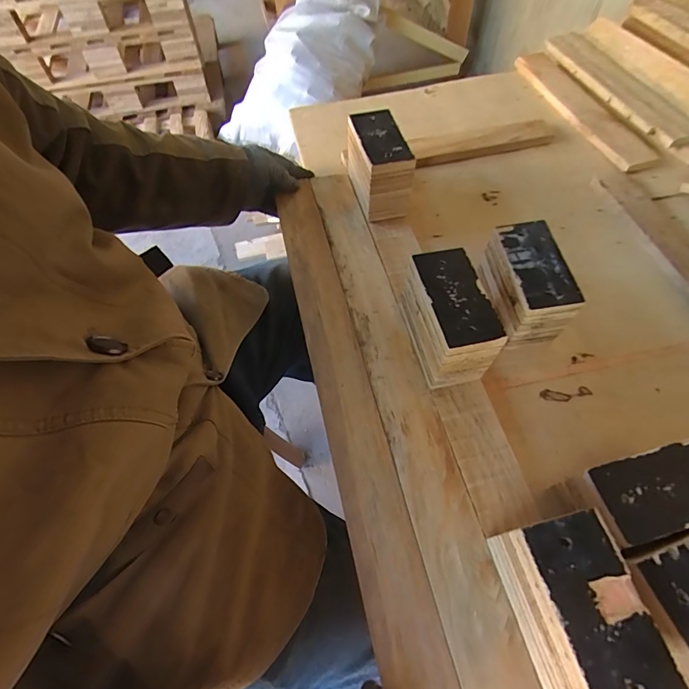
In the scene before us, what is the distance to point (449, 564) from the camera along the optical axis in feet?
1.170

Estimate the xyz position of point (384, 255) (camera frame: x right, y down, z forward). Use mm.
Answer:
(54, -120, 539)

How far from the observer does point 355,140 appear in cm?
53.9

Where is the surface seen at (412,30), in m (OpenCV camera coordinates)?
(0.288, -1.324, 1.693)

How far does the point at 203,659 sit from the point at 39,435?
10.58 inches

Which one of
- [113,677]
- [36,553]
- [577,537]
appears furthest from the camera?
[113,677]

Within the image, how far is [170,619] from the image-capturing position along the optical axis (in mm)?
336

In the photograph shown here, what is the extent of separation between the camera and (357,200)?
58.7cm

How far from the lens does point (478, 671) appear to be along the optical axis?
319mm

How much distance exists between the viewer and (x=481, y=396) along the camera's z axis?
1.421 ft

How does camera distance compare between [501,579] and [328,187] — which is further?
[328,187]

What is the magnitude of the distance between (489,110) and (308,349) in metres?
0.571

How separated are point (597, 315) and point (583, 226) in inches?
5.97

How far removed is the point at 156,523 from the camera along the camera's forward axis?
0.321m

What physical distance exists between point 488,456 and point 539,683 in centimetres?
17.8

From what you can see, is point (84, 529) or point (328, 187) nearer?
point (84, 529)

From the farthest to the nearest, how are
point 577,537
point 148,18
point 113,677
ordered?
1. point 148,18
2. point 113,677
3. point 577,537

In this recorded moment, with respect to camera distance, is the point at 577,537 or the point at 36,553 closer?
the point at 36,553

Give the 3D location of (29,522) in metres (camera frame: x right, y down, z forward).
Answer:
(-0.140, 0.079, 0.179)

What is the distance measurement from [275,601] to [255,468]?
0.126 meters

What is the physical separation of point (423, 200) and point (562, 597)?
0.503m

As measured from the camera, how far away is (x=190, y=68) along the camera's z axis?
4.836 feet

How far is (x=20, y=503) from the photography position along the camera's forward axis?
18.0 cm
